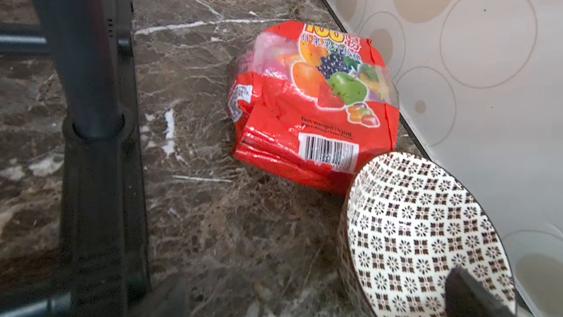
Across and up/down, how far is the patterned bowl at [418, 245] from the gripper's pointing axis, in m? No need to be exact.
Go 0.08 meters right and 0.09 meters down.

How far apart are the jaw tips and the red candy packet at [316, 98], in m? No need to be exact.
That's about 0.15 meters.

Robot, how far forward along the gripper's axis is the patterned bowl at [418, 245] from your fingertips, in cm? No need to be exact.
9 centimeters from the fingertips.

